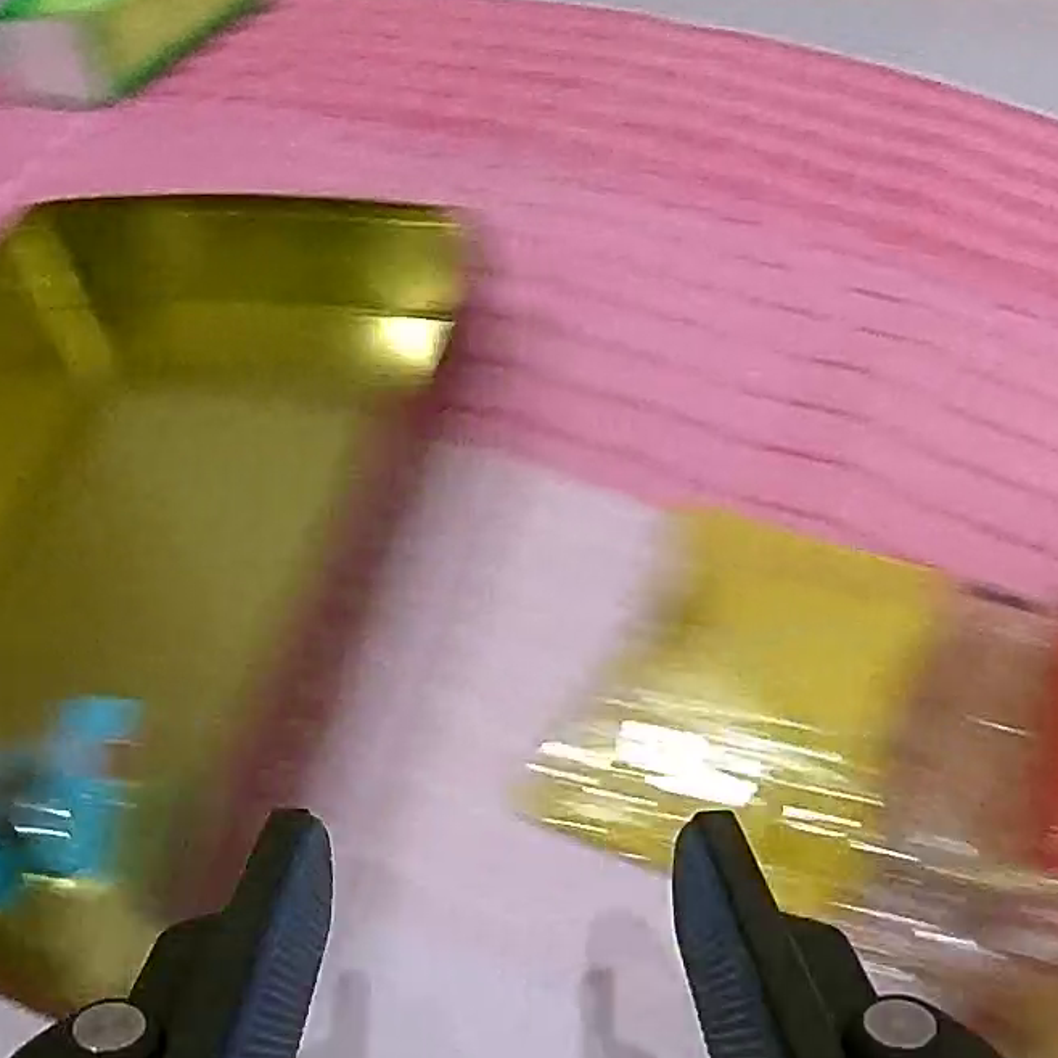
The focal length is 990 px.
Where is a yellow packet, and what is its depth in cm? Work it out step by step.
Position in the image: (758, 692)
Edge pixels: (616, 660), (889, 748)
Span in the image = √((889 − 616)² + (748 − 660)²) = 287 px
Actual span ≈ 6.6 cm
Distance = focal length × actual span ÷ span in the image = 990 × 6.6 ÷ 287 = 22.8 cm
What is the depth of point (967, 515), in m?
0.256
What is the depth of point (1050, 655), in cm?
20.5
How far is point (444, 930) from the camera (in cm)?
20.9
